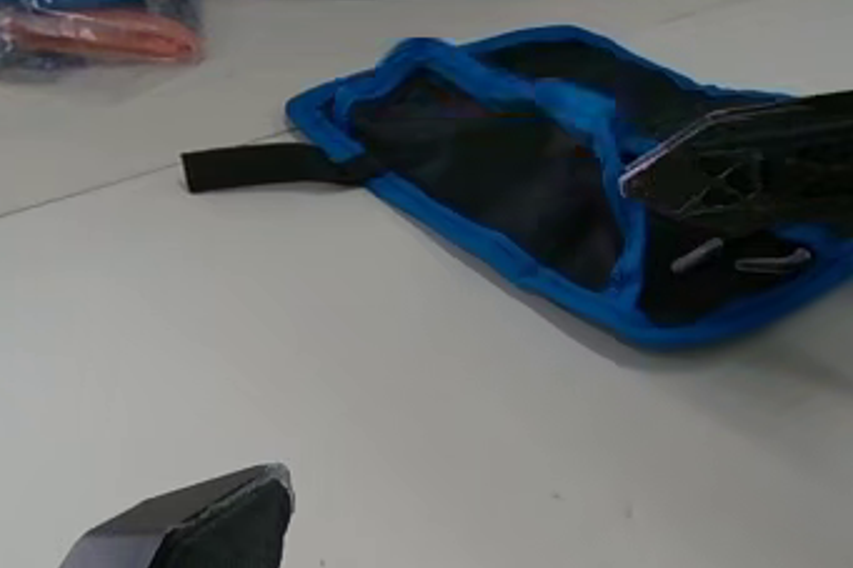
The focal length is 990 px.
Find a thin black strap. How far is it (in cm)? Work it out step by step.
Pixel: (261, 161)
Endpoints: (183, 169), (376, 162)
Size in pixels = √((376 - 183)² + (169 - 162)²) = 193 px
True size ≈ 6.1 cm
Depth = focal length × true size / size in pixels = 990 × 6.1 / 193 = 31.3 cm
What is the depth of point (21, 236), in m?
0.284
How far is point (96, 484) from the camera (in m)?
0.207
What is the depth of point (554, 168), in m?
0.325
